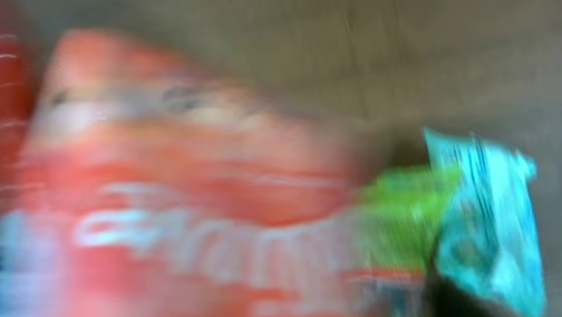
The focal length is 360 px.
Query: Compare the depth of the point at (x=424, y=181) and the point at (x=291, y=154); which is closer to the camera?
Result: the point at (x=424, y=181)
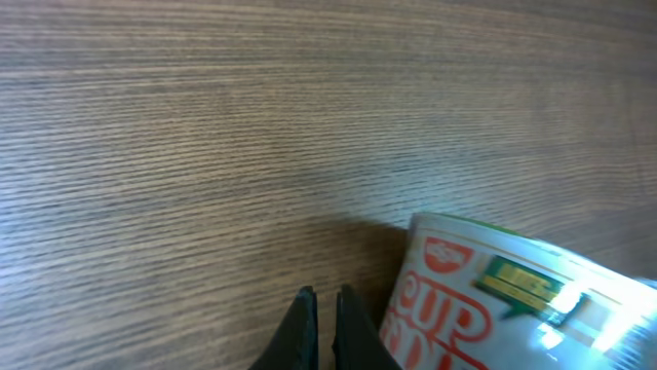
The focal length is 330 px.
Query: Compare the depth of the point at (x=309, y=336) and the point at (x=56, y=207); which is closer to the camera?
Result: the point at (x=309, y=336)
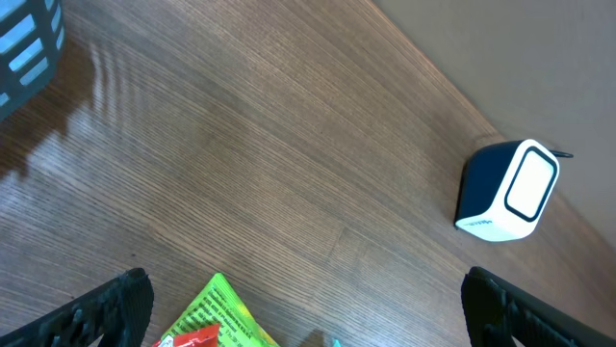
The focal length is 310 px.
Query: Compare the depth of the point at (x=266, y=322) and the point at (x=445, y=275); which is closer to the camera?
Result: the point at (x=266, y=322)
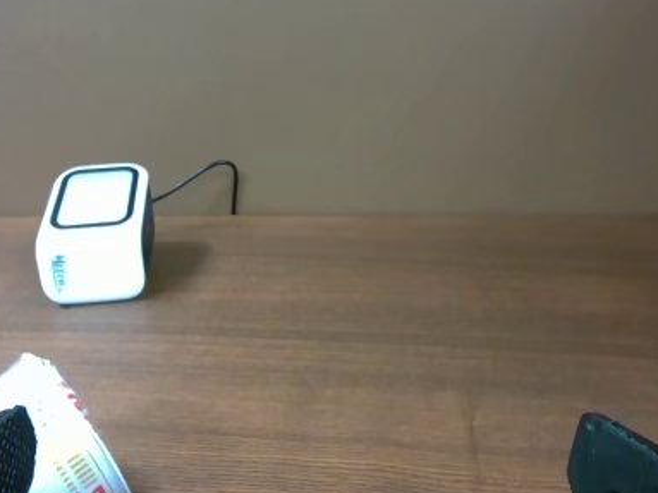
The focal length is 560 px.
Query: Compare the depth of the point at (x=244, y=255) and the point at (x=200, y=378); which is closer to the camera?
Result: the point at (x=200, y=378)
